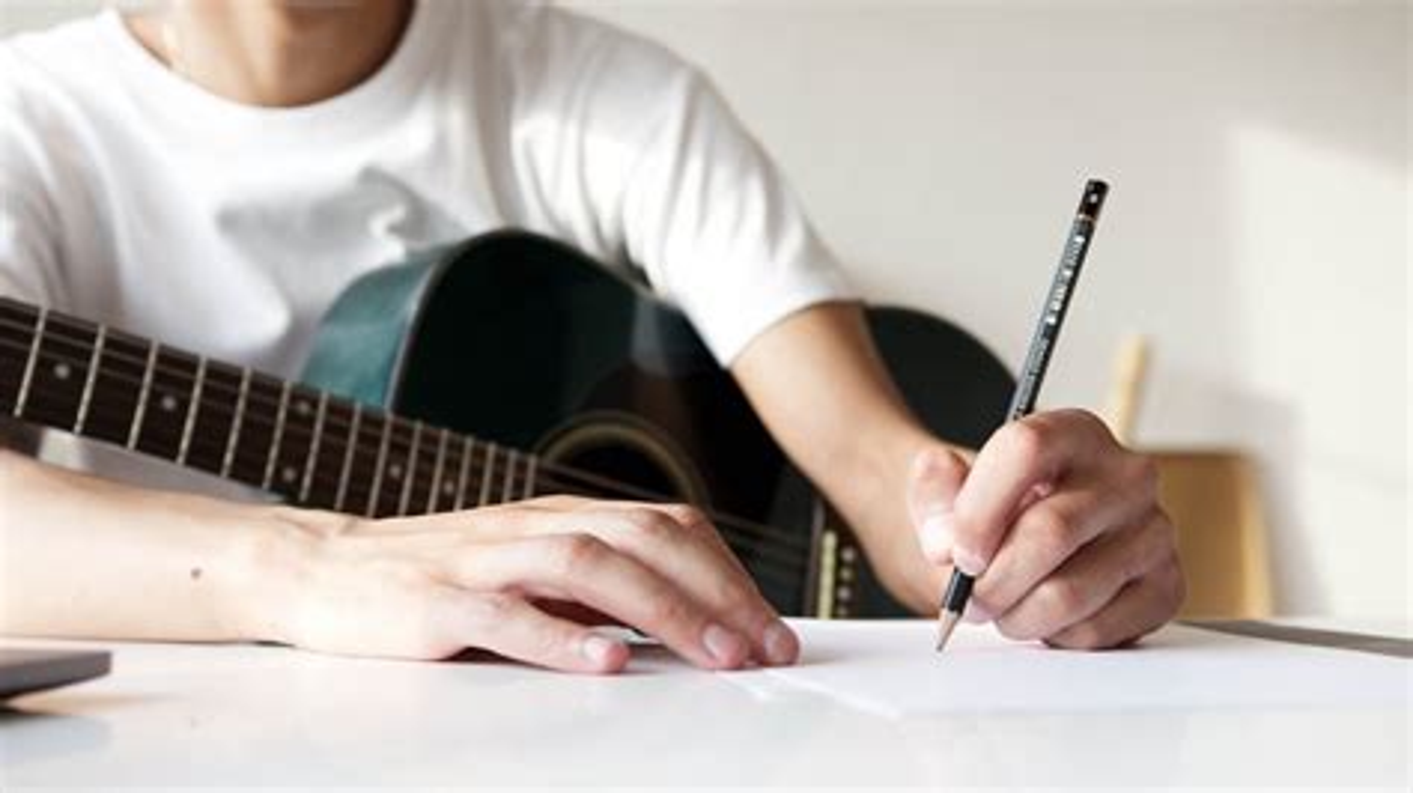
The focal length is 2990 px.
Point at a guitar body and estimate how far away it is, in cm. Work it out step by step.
Location: (633, 395)
Endpoints: (335, 305), (979, 442)
Apparent span = sqrt((979 - 335)**2 + (442 - 305)**2) = 658 px
Real span ~ 32.3 cm
Distance from the camera = focal length * real span / apparent span = 2990 * 32.3 / 658 = 146.8 cm
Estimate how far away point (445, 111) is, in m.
1.499
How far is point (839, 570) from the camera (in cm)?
150.7
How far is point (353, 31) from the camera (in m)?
1.488
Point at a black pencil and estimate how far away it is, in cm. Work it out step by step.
Location: (1032, 365)
Endpoints: (937, 651), (1098, 180)
Apparent span = sqrt((1098 - 937)**2 + (651 - 180)**2) = 498 px
Real span ~ 16.9 cm
Distance from the camera = focal length * real span / apparent span = 2990 * 16.9 / 498 = 101.5 cm
